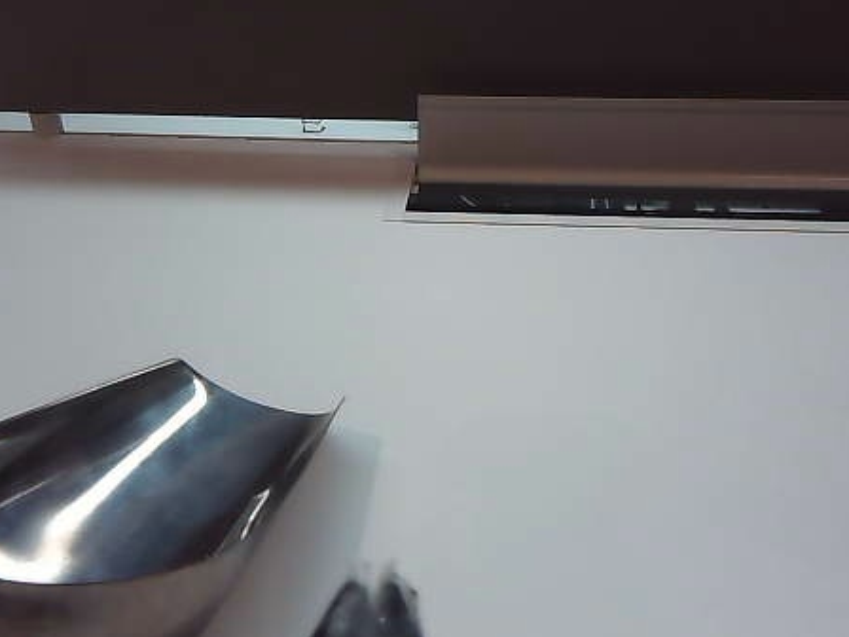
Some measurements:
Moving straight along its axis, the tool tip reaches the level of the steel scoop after 13 cm.
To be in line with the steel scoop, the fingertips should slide 12 cm left.
